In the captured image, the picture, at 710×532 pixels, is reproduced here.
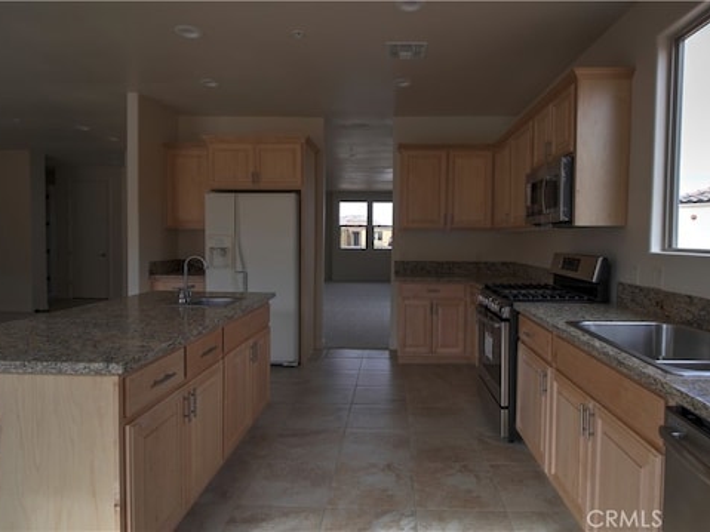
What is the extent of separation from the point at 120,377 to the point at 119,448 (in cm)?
23

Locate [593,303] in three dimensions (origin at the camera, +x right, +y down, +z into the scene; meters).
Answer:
(1.47, 0.23, 2.96)

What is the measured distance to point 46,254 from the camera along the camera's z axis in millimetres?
8747

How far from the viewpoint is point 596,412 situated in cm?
184

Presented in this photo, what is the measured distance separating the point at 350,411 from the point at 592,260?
6.61 feet

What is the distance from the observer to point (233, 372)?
9.01ft

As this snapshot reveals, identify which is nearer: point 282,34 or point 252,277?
point 282,34

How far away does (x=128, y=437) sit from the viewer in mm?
1660

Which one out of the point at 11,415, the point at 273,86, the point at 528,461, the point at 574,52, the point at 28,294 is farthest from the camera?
the point at 28,294

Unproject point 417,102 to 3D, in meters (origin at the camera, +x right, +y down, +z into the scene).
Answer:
(0.62, -1.62, 4.89)

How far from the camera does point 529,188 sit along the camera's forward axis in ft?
12.0

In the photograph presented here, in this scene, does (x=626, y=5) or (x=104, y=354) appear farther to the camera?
(x=626, y=5)

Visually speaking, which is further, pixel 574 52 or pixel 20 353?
pixel 574 52

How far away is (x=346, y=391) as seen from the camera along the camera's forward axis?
4.18 meters

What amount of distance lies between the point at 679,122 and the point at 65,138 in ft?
24.0

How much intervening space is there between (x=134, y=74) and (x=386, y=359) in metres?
3.57

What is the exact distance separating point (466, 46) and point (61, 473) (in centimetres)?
332

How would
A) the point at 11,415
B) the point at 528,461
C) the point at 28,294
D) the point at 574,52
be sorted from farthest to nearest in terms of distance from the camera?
the point at 28,294
the point at 574,52
the point at 528,461
the point at 11,415

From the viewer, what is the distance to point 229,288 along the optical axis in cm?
494

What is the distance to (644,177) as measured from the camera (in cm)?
264

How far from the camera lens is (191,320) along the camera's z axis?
242 cm

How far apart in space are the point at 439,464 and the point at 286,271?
263cm

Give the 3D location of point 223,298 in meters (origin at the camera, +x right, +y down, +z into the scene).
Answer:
(-0.87, 0.22, 3.32)
